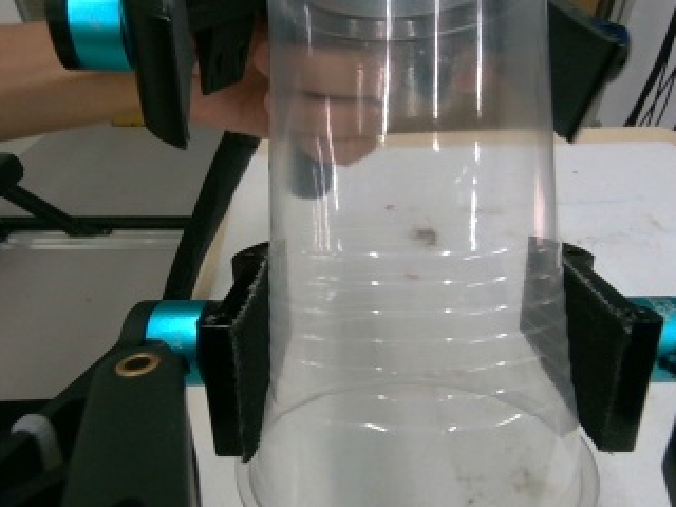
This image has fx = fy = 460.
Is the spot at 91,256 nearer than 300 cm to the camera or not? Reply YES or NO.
YES
